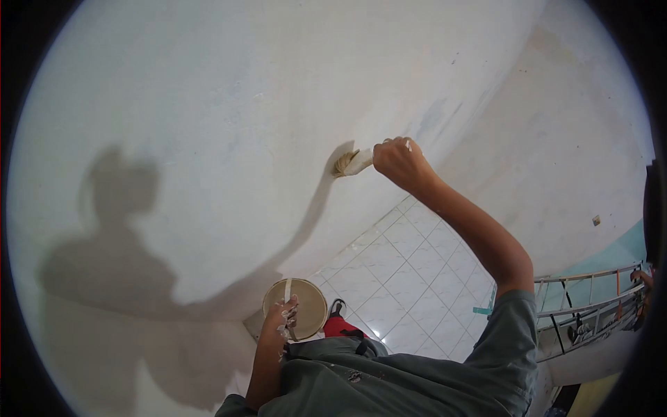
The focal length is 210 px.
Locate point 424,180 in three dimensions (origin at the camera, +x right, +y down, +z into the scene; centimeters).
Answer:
(13.6, -5.0, 30.3)

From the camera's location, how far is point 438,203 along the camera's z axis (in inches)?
11.84

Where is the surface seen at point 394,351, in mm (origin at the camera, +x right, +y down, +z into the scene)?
(458, 1067, 1352)

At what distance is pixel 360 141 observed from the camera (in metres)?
0.44

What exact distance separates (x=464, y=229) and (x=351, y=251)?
135.3 cm

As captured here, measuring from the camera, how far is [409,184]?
0.32 metres

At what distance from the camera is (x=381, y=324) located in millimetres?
1394

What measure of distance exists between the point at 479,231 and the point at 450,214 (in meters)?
0.06

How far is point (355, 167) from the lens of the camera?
0.41m

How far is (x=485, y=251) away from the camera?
0.28 meters

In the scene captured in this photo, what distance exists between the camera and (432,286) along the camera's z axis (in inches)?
63.54

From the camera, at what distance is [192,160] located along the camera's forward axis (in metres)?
0.18

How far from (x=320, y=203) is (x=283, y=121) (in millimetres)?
326

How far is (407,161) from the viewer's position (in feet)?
1.00

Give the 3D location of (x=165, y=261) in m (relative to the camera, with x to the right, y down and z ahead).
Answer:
(-0.258, 0.073, 0.245)
